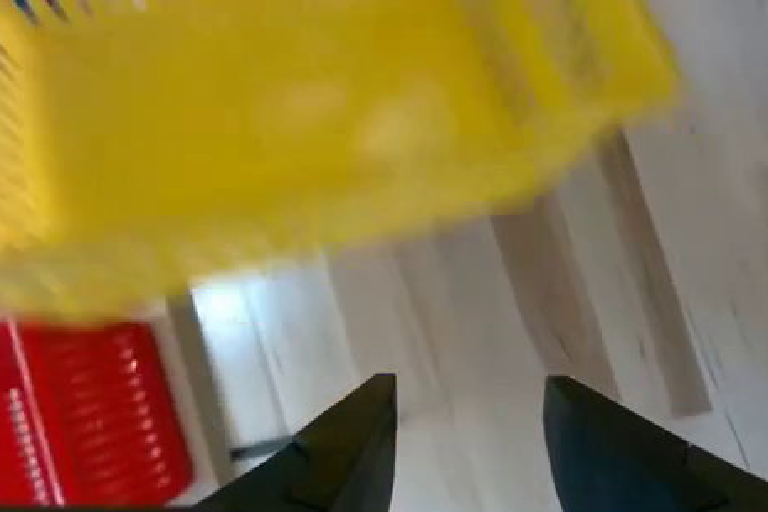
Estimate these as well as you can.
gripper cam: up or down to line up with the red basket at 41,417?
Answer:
It's down.
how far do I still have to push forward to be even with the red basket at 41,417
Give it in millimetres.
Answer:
Roughly 90 millimeters.
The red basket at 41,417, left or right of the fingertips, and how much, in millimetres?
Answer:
Close to 166 millimeters to the left.
